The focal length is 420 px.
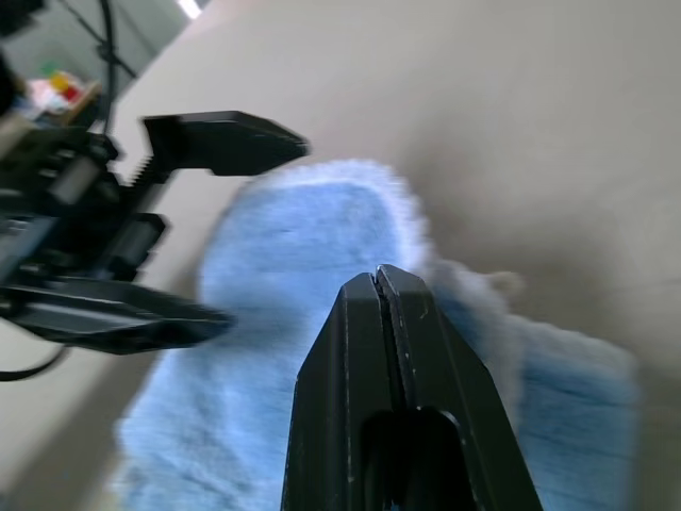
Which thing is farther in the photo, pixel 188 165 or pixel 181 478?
pixel 188 165

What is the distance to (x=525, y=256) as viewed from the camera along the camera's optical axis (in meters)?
0.155

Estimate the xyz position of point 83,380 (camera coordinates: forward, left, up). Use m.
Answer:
(0.253, 0.152, -0.079)

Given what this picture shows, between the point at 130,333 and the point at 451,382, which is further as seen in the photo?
the point at 130,333

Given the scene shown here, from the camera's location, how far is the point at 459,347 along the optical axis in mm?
68

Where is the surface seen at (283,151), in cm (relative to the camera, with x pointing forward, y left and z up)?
(16.3, 1.9, 3.9)

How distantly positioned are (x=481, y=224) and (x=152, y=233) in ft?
0.438

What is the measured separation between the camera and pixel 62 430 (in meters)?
0.238

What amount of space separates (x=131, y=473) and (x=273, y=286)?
0.248 ft

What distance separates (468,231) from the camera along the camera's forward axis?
0.565 ft

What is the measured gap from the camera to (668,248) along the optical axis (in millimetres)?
133

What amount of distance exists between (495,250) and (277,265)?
3.32 inches

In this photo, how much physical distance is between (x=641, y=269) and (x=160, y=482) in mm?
165

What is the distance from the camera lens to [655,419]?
10.8 cm

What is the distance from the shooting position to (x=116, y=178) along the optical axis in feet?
0.545

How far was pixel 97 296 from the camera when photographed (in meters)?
0.122

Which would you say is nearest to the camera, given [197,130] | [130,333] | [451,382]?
[451,382]
